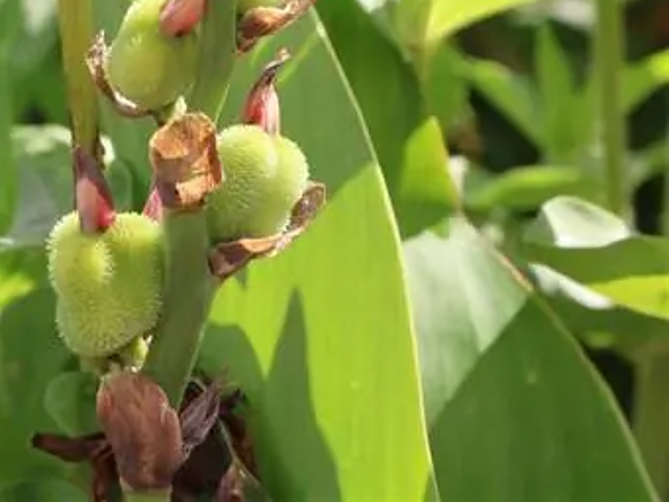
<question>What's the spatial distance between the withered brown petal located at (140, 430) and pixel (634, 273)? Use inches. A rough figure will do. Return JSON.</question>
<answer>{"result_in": 9}</answer>
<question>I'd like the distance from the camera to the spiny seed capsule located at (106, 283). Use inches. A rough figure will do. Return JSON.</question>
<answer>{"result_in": 21}</answer>
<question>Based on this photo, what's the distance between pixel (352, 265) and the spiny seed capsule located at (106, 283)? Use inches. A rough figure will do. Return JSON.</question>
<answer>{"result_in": 4}</answer>
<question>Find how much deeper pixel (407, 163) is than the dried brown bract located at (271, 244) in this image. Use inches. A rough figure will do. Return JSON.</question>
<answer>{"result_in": 8}</answer>
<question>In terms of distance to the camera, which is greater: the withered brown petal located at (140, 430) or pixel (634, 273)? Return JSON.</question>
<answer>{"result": "pixel (634, 273)"}</answer>
